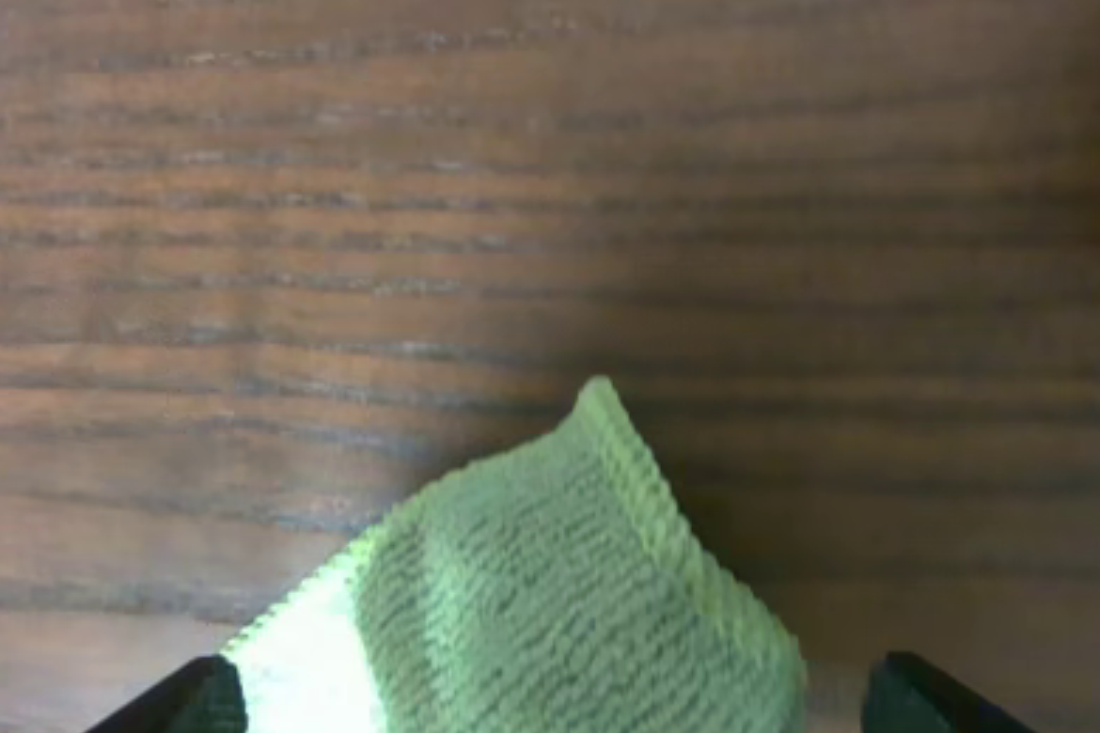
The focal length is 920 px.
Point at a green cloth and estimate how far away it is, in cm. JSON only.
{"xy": [523, 672], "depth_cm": 10.7}
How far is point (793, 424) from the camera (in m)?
0.111
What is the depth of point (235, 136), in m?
0.126
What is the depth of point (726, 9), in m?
0.113
